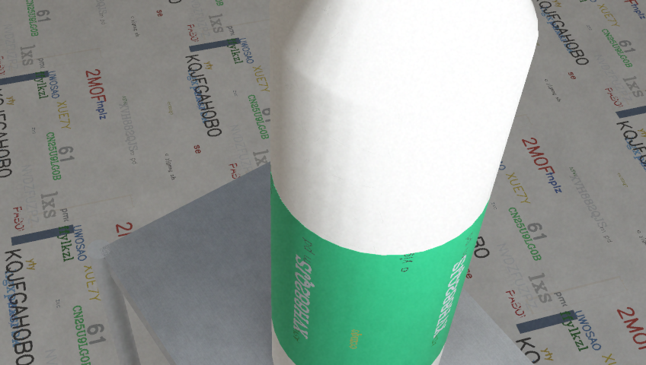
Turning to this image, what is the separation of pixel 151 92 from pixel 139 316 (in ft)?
2.845

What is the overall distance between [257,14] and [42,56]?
1.093ft

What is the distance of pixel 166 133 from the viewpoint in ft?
4.219

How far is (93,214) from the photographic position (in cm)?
119.6

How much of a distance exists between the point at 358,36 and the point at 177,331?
264 millimetres

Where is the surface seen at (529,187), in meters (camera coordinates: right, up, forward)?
(0.281, -0.007, 1.253)

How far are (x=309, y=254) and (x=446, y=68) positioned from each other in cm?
11.1

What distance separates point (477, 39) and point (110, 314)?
1.183ft

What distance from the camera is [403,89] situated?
0.271 m

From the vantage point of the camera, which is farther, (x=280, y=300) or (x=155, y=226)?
(x=155, y=226)

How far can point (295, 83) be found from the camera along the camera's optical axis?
28.8cm

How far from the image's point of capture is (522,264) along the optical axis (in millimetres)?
1175

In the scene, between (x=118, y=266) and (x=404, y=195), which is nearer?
(x=404, y=195)

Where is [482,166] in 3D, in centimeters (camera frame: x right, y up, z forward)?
(5.4, 0.5, 31.3)

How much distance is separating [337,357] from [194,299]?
122 millimetres

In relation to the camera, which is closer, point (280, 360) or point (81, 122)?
point (280, 360)

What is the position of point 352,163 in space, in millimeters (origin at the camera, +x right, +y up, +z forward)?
(9, 6, 298)

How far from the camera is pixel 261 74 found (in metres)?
1.363

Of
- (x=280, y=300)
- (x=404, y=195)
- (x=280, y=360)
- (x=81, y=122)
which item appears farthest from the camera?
(x=81, y=122)

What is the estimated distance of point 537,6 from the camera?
148.3cm

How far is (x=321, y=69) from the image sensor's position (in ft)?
0.909

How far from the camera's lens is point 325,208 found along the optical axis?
1.061 ft

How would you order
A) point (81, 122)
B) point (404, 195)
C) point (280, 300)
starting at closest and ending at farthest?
point (404, 195), point (280, 300), point (81, 122)
